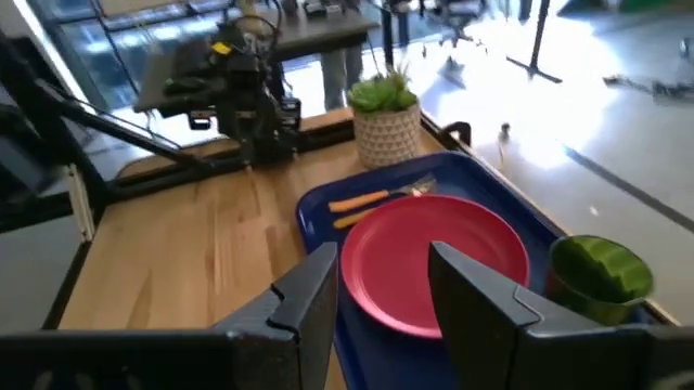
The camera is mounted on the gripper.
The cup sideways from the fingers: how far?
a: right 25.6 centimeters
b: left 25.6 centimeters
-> a
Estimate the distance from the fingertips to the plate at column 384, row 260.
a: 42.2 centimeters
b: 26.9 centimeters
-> a
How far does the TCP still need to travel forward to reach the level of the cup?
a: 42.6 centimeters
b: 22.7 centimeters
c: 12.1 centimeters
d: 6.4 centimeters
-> b
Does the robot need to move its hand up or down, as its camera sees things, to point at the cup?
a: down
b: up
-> a
